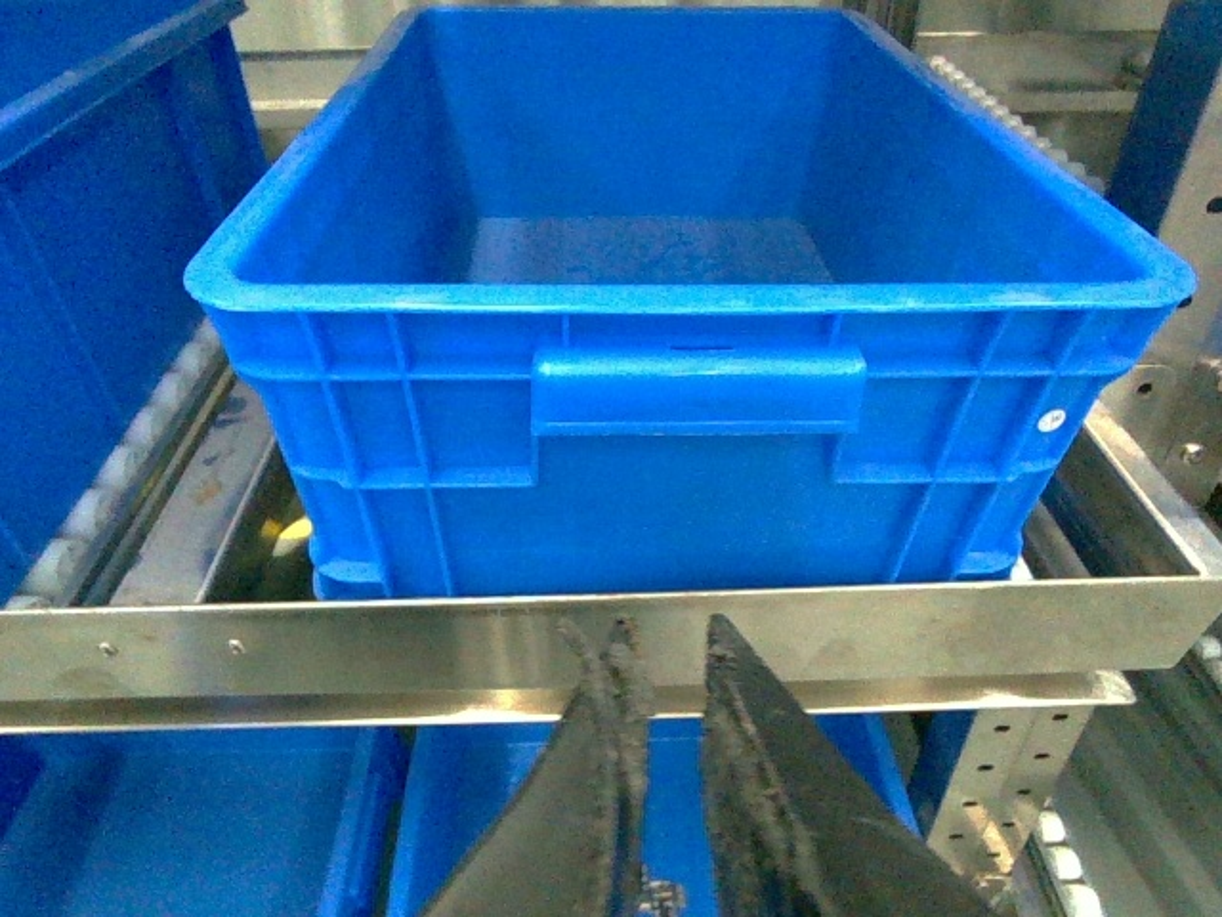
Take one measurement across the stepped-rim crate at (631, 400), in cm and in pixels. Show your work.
Physical span ~ 31.8 cm
Edges: (209, 308), (1192, 283)
Span in the image = sqrt((1192 - 209)**2 + (308 - 283)**2) = 983 px
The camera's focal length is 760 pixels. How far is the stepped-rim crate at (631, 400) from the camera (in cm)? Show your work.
Depth = focal length * physical span / span in the image = 760 * 31.8 / 983 = 24.6 cm
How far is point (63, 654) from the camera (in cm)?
34.3
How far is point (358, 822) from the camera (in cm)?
67.5
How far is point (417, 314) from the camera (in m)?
0.24
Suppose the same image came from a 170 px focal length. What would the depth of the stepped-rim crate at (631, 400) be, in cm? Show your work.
Depth = focal length * physical span / span in the image = 170 * 31.8 / 983 = 5.5 cm
